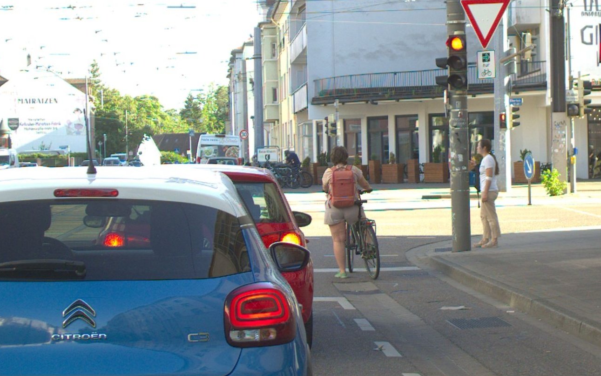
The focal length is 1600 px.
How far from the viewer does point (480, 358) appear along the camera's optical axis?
12.3 meters

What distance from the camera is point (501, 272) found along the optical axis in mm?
18699

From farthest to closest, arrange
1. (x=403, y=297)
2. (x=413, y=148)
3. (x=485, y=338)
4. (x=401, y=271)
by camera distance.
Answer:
(x=413, y=148)
(x=401, y=271)
(x=403, y=297)
(x=485, y=338)

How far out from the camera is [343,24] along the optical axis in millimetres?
74014

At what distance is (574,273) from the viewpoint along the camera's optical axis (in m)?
17.9

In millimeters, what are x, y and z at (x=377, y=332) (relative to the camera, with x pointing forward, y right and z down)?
(14225, 686, 1282)

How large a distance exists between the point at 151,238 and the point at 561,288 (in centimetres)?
1125

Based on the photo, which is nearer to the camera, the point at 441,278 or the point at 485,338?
the point at 485,338

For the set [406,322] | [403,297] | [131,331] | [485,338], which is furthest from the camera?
[403,297]

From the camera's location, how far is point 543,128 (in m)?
67.3

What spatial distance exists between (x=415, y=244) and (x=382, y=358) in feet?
46.1

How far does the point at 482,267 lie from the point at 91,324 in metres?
14.3

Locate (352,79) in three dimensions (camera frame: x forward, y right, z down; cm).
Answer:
(7386, 240, -499)

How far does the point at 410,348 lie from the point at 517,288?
12.9 feet

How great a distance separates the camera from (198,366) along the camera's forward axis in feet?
18.5

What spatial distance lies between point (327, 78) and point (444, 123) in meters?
6.61

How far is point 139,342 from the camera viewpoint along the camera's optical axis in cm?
560

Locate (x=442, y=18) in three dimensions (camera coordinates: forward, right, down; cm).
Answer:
(7408, 660, -780)

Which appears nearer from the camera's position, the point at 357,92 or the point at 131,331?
the point at 131,331

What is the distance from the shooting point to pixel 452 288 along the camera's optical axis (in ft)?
60.9

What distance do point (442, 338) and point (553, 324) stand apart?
119 centimetres

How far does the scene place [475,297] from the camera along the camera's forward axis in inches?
676

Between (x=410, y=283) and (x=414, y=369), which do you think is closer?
(x=414, y=369)
